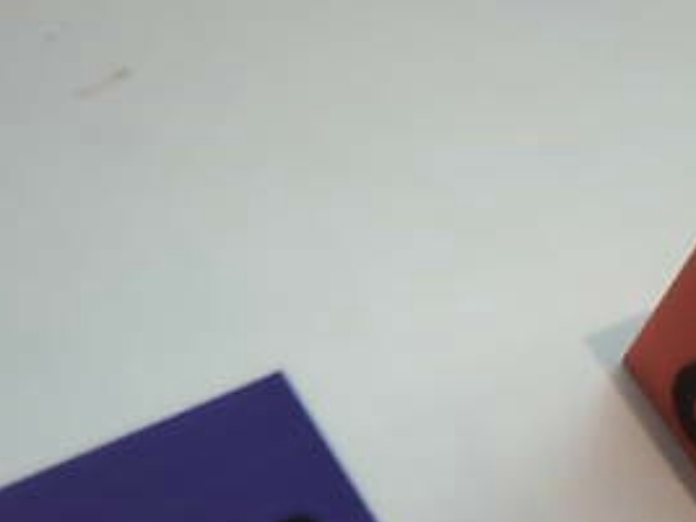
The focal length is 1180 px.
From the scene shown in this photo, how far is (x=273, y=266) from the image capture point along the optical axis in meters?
0.262

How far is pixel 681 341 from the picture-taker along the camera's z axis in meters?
0.239

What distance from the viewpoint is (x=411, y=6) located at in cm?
32.0

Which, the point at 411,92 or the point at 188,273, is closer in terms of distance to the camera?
the point at 188,273

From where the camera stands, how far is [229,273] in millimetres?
259

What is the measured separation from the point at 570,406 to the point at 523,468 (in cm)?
2.0

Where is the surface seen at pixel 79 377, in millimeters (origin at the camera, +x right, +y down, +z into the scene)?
(-52, 23, 238)

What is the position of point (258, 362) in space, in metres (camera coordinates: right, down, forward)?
(-0.018, 0.021, 0.246)

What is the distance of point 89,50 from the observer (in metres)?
0.292

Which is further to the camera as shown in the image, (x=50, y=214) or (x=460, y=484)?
(x=50, y=214)

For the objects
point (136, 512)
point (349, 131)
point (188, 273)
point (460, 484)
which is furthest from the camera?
point (349, 131)

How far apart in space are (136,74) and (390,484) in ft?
0.391

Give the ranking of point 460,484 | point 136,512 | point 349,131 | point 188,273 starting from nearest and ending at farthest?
point 136,512
point 460,484
point 188,273
point 349,131

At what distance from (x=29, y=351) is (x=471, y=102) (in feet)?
0.415

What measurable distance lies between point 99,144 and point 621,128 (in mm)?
130

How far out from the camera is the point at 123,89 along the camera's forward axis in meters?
0.286

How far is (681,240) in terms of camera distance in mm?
286

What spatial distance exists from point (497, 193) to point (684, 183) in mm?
52

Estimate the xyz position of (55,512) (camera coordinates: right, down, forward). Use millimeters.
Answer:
(-41, 35, 168)

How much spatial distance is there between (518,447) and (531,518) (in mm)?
16

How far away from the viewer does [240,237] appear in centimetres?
26.5

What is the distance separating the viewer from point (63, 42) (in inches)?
11.49
